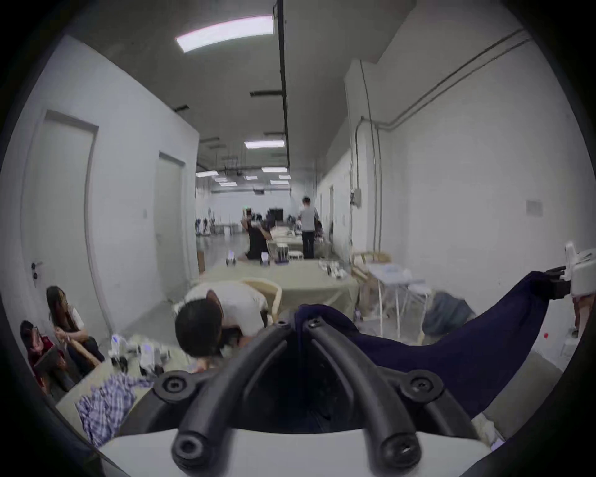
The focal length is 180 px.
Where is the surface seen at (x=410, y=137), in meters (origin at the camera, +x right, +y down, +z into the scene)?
(2.062, -1.871, 2.474)

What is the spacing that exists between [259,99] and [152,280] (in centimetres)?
572.9

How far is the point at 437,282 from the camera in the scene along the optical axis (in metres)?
2.101

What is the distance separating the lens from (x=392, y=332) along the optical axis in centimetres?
167.4

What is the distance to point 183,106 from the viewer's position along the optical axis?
4.038m

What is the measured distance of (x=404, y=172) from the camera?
285.3 centimetres

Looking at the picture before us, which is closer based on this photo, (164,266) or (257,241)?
(164,266)

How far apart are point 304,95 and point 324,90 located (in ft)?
2.087

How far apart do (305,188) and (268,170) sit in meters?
1.707

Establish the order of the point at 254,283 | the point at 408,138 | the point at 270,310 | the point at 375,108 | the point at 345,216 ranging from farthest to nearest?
the point at 345,216 > the point at 375,108 > the point at 408,138 > the point at 254,283 > the point at 270,310

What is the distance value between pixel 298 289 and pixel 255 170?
644.2 centimetres

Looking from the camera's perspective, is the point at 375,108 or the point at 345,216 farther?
the point at 345,216

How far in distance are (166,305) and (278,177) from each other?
20.483 feet

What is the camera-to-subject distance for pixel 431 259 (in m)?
2.255

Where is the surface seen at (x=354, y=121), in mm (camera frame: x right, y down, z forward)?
(1376, -2913, 3608)

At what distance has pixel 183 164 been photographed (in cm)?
267.5

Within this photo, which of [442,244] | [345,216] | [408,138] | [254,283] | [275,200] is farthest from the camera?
[275,200]

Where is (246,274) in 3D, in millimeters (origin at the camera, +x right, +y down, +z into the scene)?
(-692, 474, 2259)

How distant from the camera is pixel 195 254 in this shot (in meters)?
3.288

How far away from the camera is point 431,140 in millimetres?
1970

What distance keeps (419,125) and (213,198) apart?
7.392 m

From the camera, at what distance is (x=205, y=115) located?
15.744 ft
